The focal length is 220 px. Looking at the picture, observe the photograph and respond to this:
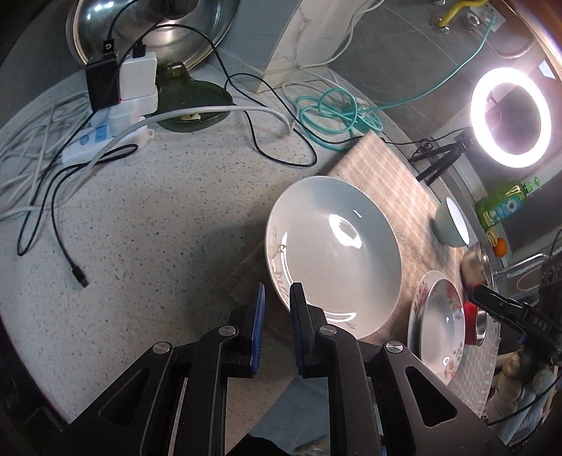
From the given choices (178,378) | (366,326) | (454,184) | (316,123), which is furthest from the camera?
(454,184)

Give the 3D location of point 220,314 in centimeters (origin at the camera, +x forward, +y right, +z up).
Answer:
(19.3, -5.5, -8.0)

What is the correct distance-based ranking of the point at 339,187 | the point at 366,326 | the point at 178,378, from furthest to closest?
the point at 339,187 > the point at 366,326 > the point at 178,378

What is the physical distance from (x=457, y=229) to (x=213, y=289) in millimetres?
415

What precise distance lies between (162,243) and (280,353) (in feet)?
0.539

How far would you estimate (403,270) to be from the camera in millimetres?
277

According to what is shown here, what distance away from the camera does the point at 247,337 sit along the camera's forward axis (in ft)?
0.244

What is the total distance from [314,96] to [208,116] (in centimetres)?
29.8

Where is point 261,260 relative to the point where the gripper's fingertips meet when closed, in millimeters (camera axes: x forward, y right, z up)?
(69, -14, 8)

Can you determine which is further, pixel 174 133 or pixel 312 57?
pixel 312 57

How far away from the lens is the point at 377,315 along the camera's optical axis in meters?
0.205

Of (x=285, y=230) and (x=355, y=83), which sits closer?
(x=285, y=230)

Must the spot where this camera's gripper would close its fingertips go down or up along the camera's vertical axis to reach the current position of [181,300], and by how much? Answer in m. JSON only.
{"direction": "down", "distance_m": 0.030}

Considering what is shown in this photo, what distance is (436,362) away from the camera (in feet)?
0.760

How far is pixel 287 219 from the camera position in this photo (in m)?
0.213

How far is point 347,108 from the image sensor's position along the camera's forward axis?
0.451 metres

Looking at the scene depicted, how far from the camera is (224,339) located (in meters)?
0.072

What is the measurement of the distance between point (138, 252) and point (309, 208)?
187mm

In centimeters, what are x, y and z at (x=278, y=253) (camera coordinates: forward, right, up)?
(20.1, 0.1, -2.0)

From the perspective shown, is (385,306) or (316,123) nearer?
(385,306)

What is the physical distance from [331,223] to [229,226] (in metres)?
0.116

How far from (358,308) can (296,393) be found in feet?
0.388

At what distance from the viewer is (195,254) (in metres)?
0.207

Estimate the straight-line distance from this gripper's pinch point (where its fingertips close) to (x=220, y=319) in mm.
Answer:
96

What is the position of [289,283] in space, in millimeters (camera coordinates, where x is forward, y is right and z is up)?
(198, 11, -49)

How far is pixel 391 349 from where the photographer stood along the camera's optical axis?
0.207 ft

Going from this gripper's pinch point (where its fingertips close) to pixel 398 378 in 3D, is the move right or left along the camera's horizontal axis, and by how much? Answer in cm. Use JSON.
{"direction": "right", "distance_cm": 3.8}
